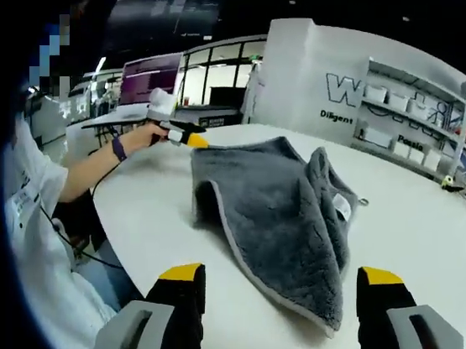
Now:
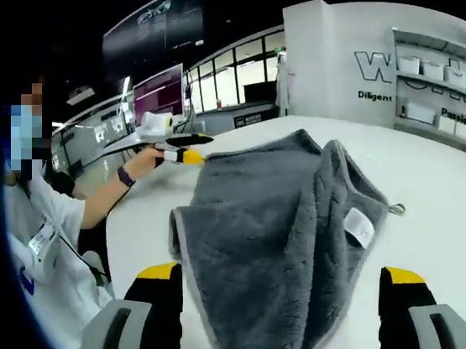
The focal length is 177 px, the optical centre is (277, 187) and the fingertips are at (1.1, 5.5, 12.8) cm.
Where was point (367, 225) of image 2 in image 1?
[347, 206]
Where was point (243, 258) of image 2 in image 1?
[267, 223]
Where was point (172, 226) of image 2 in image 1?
[196, 196]
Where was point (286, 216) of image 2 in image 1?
[291, 196]
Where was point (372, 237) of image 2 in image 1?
[349, 216]
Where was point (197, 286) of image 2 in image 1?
[236, 244]
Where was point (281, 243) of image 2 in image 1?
[295, 212]
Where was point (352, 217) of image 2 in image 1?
[337, 200]
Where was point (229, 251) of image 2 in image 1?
[253, 217]
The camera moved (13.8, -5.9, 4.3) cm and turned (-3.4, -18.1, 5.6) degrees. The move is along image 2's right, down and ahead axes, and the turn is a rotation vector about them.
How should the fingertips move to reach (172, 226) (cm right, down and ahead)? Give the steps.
Same point in image 1: (196, 196)
Lens distortion: too large to triangulate
Estimated depth ≈ 26.8 cm
Right of the camera ≈ -18.6 cm
Down from the camera ≈ 6.9 cm
Offset = (right, down, depth) − fingertips = (-18.6, 6.9, 26.8) − (1.1, 5.5, 12.8) = (-19.7, 1.4, 14.0) cm
Between the fingers? no
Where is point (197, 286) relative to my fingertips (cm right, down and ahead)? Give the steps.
Same point in image 1: (236, 244)
Lens distortion: too large to triangulate
Estimated depth ≈ 17.6 cm
Right of the camera ≈ -9.8 cm
Down from the camera ≈ 12.2 cm
Offset = (right, down, depth) − fingertips = (-9.8, 12.2, 17.6) − (1.1, 5.5, 12.8) = (-10.9, 6.7, 4.8) cm
Between the fingers? no
